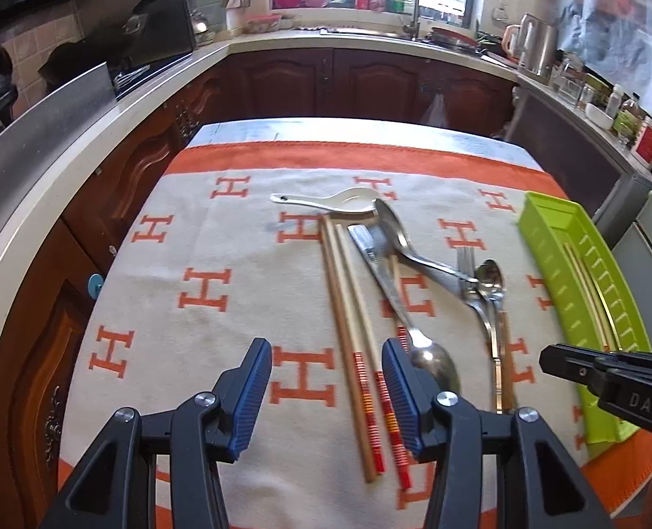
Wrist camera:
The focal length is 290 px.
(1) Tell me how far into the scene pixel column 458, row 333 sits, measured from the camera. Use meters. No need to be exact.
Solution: approx. 0.21 m
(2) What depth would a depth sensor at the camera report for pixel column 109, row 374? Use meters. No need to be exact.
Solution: approx. 0.18 m
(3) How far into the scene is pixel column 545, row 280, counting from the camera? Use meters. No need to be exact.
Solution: approx. 0.25 m
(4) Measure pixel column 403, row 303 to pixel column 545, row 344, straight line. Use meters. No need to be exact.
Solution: approx. 0.15 m
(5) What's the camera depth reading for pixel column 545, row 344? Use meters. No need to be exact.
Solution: approx. 0.20 m
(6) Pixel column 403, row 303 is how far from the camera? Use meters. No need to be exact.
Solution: approx. 0.23 m
